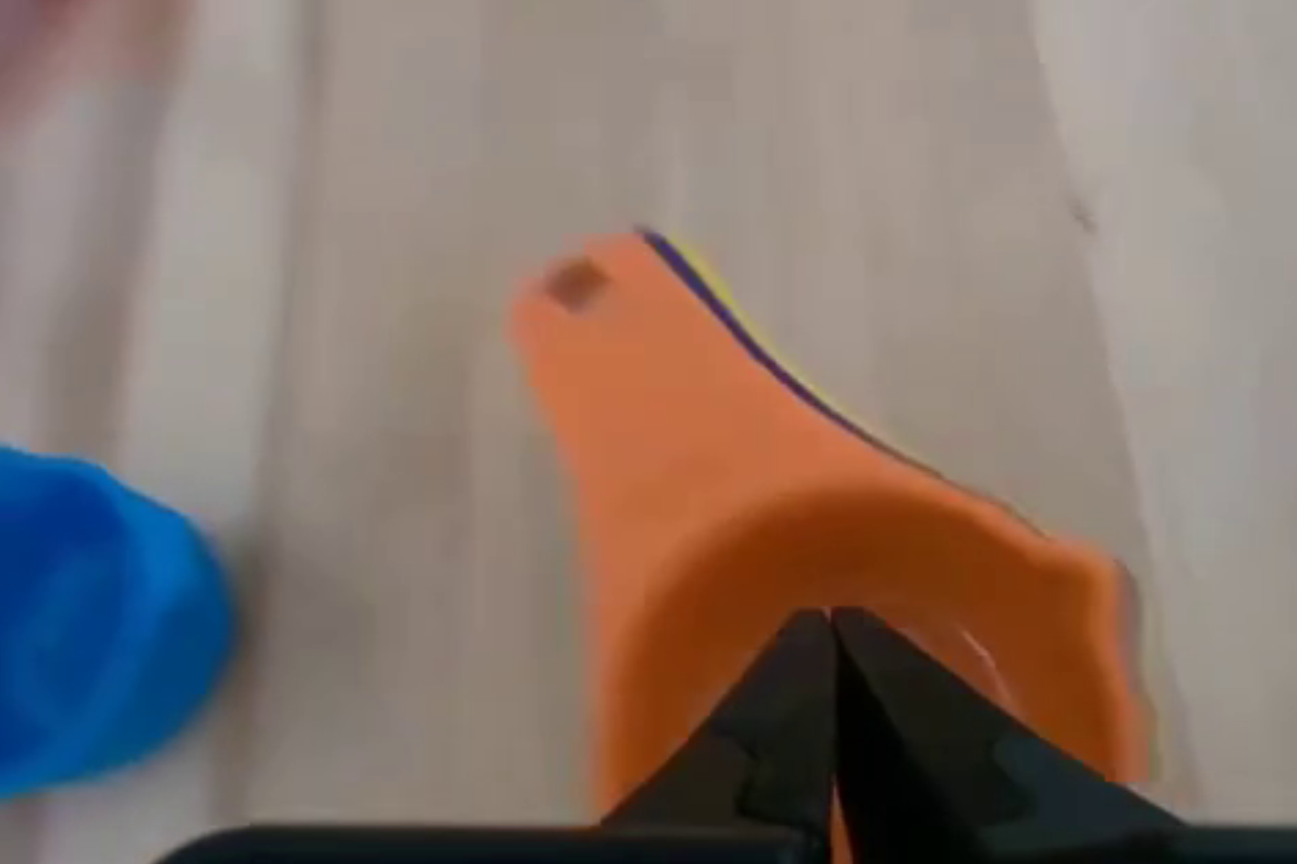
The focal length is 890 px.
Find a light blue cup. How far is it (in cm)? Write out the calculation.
Location: (39, 599)
Opposite edges: (43, 459), (43, 785)
Span in pixels = 785 - 459 = 326 px
True span ≈ 6.5 cm
Depth = focal length * true span / span in pixels = 890 * 6.5 / 326 = 17.7 cm
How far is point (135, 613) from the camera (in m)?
0.163
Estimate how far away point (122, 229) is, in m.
0.239
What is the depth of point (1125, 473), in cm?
17.5
